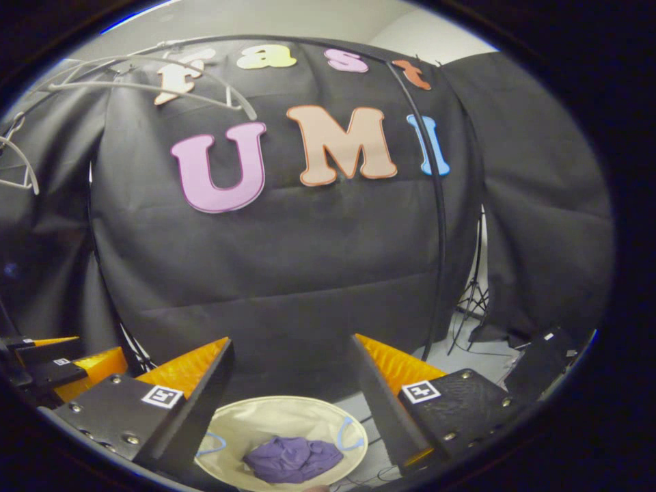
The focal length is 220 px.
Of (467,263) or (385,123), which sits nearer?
(385,123)

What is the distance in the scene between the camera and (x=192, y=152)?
1.696 ft

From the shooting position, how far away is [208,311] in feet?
1.790

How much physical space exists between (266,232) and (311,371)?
0.586 meters

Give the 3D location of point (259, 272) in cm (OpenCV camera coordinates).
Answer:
(-19.3, 8.7, 59.4)

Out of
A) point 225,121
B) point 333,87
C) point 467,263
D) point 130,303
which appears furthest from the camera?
point 467,263

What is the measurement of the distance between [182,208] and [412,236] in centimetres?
74.6

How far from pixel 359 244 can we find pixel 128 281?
0.722 metres

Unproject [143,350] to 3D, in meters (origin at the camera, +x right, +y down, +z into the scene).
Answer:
(-0.586, 0.399, 0.445)

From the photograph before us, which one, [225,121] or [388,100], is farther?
[388,100]

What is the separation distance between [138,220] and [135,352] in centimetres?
50.1

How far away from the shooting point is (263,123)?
0.552 metres

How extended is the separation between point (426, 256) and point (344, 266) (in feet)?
1.104

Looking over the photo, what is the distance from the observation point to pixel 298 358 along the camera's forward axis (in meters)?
0.656

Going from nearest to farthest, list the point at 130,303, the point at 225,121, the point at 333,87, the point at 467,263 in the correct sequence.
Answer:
the point at 130,303 < the point at 225,121 < the point at 333,87 < the point at 467,263

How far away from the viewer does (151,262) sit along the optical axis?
485mm

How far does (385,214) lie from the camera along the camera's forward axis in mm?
695

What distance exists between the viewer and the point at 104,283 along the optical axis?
37.2cm

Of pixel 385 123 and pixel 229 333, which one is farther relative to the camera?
pixel 385 123

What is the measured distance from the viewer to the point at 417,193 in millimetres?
727

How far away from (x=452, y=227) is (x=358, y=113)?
0.590 m

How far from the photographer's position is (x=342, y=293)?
67.6 cm

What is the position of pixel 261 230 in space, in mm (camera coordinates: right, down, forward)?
(-185, -50, 591)
